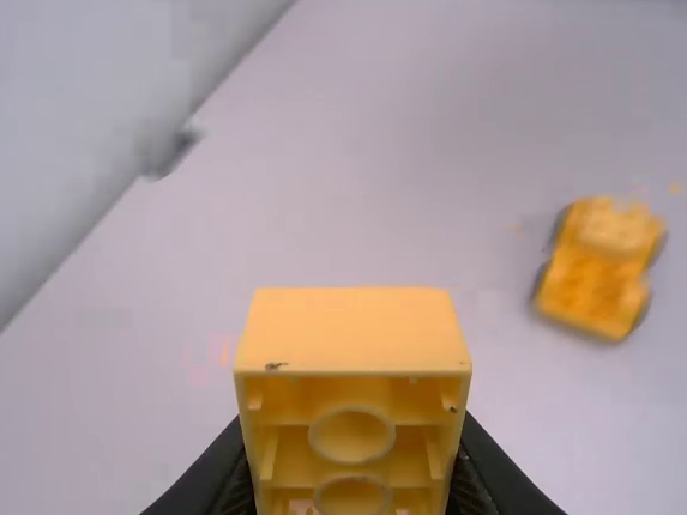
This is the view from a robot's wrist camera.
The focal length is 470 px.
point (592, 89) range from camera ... 40.0 centimetres
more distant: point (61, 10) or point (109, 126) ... point (109, 126)
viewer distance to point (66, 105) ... 40.2 centimetres
